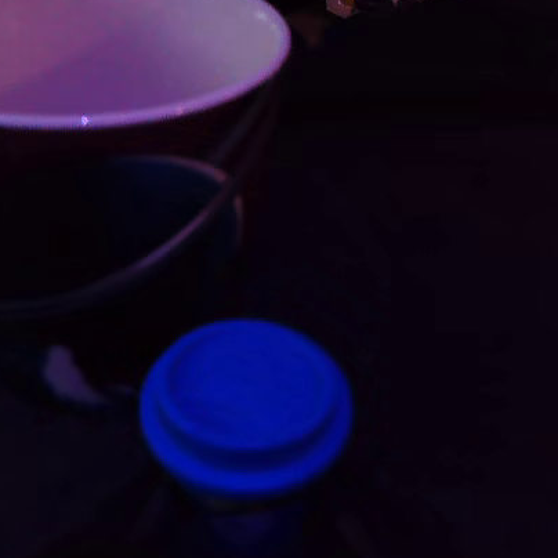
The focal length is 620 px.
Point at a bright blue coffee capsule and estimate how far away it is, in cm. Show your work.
Position in the image: (246, 406)
Edges: (140, 422), (350, 396)
Size in the image = √((350 - 140)² + (422 - 396)²) = 212 px
Actual size ≈ 3.6 cm
Distance = focal length × actual size / size in the image = 620 × 3.6 / 212 = 10.5 cm
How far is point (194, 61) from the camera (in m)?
0.151
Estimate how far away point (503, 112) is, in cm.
25.7
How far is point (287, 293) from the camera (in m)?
0.180
